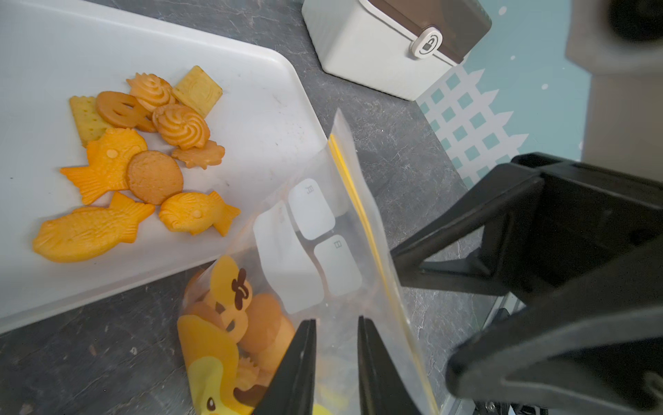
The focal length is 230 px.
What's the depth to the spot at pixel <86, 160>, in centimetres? approximately 18.6 cm
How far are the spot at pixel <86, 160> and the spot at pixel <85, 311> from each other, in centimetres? approximately 11.0 cm
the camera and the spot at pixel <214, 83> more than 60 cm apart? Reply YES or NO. NO
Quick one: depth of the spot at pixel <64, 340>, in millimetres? approximately 145 mm
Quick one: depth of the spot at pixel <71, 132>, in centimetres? approximately 18.8 cm
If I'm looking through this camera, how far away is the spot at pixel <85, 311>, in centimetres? approximately 15.4 cm
